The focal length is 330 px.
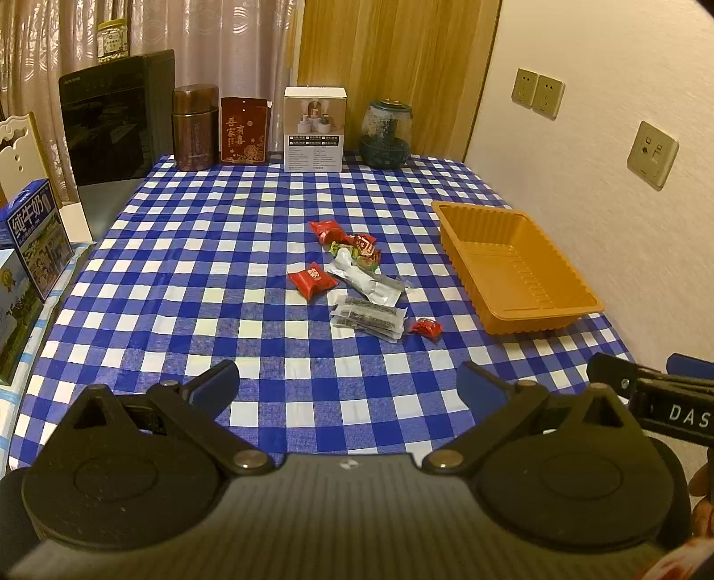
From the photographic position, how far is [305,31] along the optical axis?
0.615 meters

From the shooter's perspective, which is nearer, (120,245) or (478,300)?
(478,300)

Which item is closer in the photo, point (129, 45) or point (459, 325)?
point (459, 325)

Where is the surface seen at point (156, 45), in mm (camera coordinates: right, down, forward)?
(-925, -1146, 1109)

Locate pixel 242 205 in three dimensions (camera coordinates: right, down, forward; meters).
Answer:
(-0.195, -0.141, 0.590)

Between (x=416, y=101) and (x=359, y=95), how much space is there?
0.155 metres

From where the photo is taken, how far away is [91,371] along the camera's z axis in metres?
0.288

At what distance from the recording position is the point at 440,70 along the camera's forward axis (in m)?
0.726

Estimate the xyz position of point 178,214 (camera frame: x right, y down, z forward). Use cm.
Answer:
(-30.6, -12.1, 54.3)

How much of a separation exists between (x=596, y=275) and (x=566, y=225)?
12.6 centimetres

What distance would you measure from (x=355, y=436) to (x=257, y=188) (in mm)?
527

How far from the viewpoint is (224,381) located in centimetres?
11.3

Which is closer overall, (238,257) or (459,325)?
(459,325)

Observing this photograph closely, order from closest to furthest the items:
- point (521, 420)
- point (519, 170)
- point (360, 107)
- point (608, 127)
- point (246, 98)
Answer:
1. point (521, 420)
2. point (608, 127)
3. point (246, 98)
4. point (519, 170)
5. point (360, 107)

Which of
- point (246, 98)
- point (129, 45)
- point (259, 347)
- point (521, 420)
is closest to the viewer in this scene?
point (521, 420)

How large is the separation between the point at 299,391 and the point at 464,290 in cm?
28.5

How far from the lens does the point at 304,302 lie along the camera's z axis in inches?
16.76

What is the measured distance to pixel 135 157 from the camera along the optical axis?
0.802 m

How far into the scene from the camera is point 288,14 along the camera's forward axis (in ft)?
3.809

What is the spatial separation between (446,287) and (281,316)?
23.8 centimetres

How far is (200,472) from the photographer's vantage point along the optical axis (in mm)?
52

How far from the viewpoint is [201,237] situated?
50.1cm

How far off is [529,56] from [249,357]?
841 millimetres
